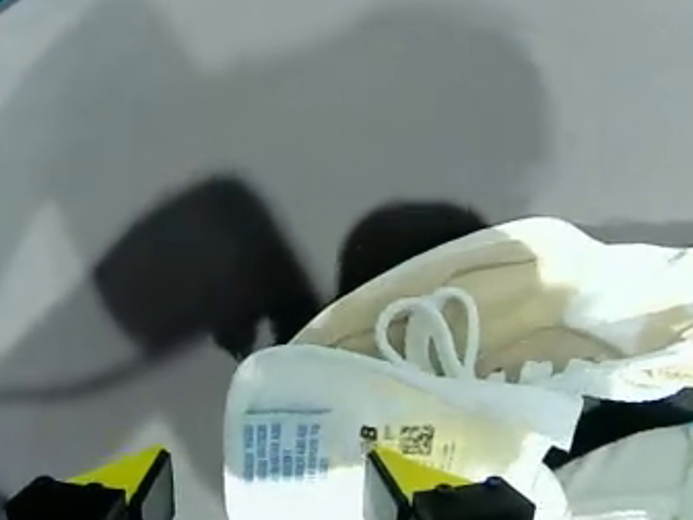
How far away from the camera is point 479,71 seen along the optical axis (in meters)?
0.17

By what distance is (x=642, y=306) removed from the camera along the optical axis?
0.526 feet

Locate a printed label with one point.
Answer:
[298,455]

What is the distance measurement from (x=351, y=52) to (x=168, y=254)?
4.98 inches

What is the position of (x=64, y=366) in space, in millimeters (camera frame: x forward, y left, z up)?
(207, 160, -59)

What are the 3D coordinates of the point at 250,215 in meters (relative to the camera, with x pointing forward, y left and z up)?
(0.190, 0.042, 0.020)

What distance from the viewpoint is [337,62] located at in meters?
0.18

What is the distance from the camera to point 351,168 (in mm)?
183

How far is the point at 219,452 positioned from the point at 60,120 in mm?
203

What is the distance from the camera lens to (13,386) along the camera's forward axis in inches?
8.44

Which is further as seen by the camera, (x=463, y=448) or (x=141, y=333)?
(x=141, y=333)

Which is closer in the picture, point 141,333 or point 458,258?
point 458,258

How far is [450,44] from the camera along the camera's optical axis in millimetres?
174

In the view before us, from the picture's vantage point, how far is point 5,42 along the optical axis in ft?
0.66

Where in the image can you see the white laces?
(427,335)

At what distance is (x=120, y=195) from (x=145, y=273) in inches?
1.66

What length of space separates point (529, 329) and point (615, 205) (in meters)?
0.07

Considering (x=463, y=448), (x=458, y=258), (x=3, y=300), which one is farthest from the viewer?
(x=3, y=300)

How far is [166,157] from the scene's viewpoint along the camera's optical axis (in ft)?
0.63
